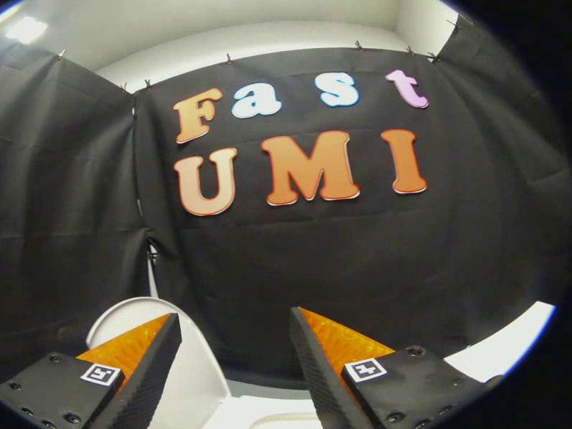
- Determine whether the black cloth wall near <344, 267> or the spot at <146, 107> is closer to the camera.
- The black cloth wall near <344, 267>.
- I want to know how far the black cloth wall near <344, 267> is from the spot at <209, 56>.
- About 65.5 inches.
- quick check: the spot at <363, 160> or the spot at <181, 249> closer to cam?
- The spot at <363, 160>.
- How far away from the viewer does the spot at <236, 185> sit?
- About 40.9 inches.
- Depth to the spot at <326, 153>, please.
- About 38.8 inches.
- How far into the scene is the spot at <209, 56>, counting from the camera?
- About 46.6 inches.
